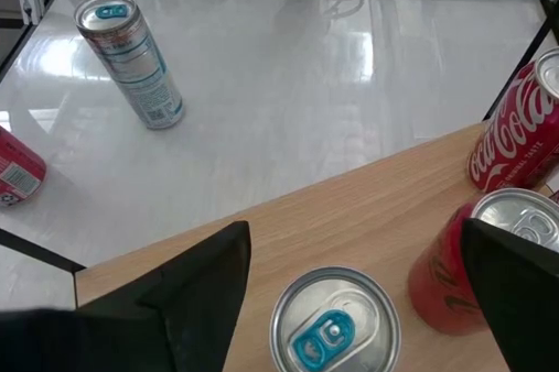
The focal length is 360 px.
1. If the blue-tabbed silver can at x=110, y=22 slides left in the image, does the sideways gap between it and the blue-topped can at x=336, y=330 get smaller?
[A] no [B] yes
[A]
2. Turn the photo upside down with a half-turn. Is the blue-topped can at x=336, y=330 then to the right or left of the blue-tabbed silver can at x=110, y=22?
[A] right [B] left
[B]
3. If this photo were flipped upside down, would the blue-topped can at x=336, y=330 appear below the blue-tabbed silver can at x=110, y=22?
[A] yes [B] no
[B]
